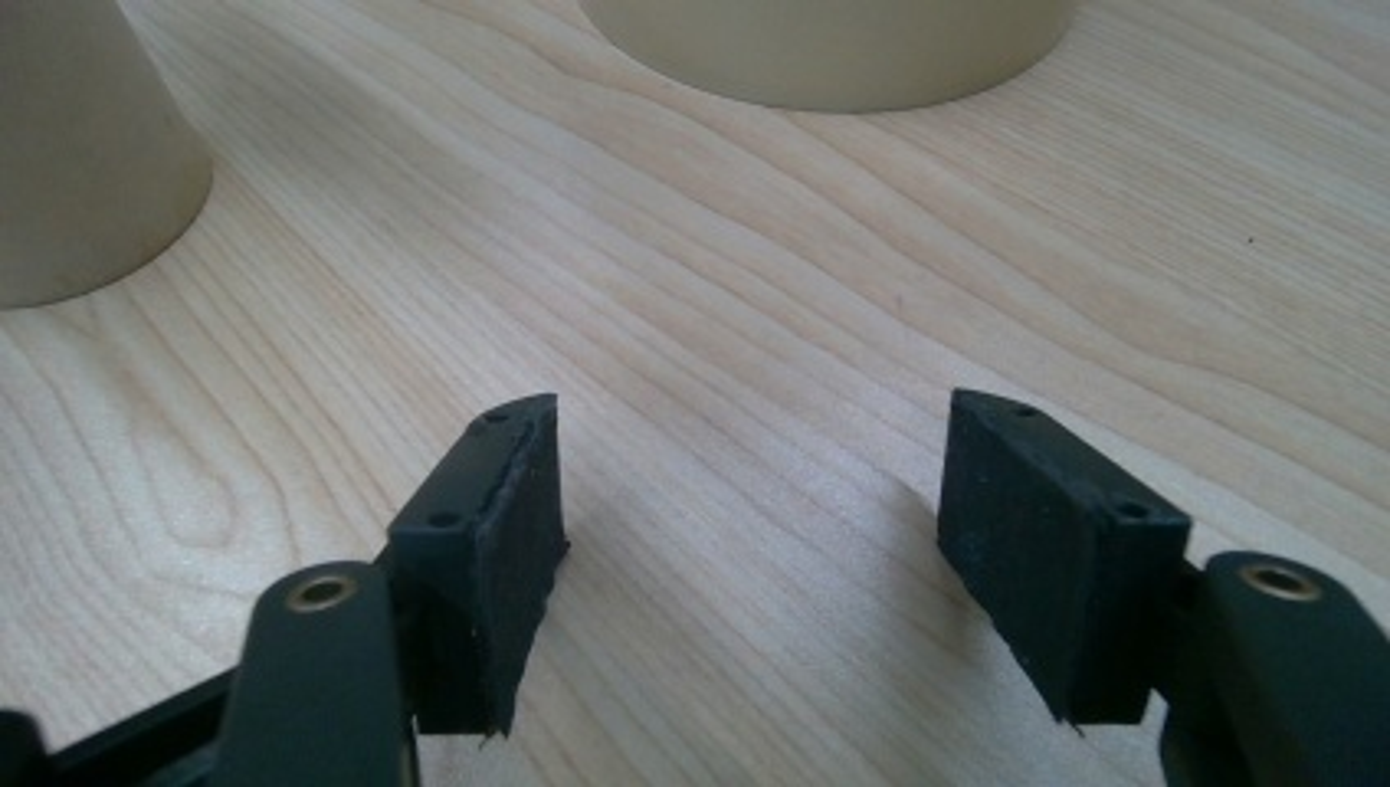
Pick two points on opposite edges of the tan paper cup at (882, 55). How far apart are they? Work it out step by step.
True span ≈ 9.4 cm
Edges: (631, 55), (1044, 55)
Apparent span = 1044 - 631 = 413 px
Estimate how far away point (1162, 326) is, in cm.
12.6
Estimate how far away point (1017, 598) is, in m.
0.076
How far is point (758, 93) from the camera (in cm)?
15.5
